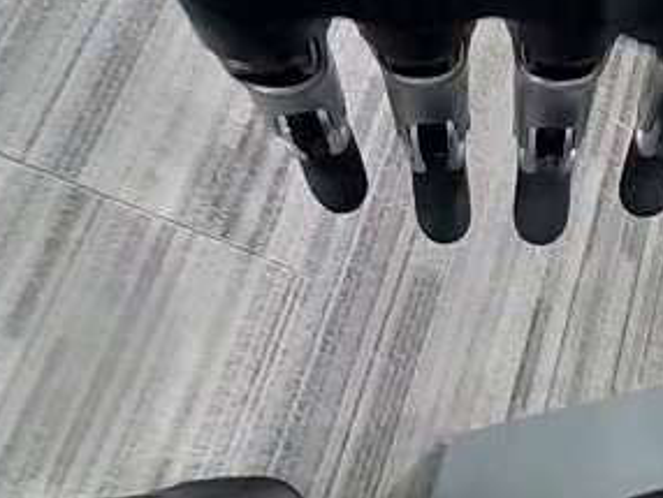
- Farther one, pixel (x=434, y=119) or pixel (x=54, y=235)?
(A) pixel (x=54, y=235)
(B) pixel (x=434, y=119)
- A
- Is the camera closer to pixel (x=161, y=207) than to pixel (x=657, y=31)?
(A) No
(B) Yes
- A
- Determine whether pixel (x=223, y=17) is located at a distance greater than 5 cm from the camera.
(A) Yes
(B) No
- A
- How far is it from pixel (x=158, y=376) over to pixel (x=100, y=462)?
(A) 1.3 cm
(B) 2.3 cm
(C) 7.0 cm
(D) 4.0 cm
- C
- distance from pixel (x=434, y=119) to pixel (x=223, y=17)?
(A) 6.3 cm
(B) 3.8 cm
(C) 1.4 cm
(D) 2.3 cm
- A
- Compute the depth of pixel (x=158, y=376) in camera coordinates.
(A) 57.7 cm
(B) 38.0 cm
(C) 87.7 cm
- A
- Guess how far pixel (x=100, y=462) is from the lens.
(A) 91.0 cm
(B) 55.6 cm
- B
